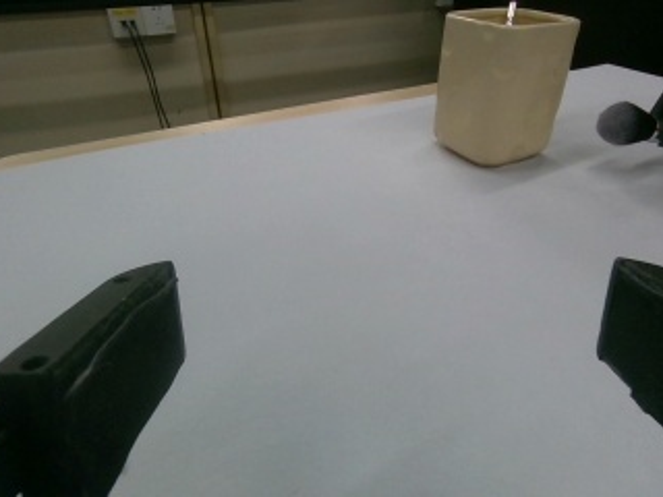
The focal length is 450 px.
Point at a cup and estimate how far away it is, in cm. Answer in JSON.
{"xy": [506, 63], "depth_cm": 31.8}
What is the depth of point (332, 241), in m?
0.287
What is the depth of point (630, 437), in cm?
17.7
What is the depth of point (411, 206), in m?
0.323
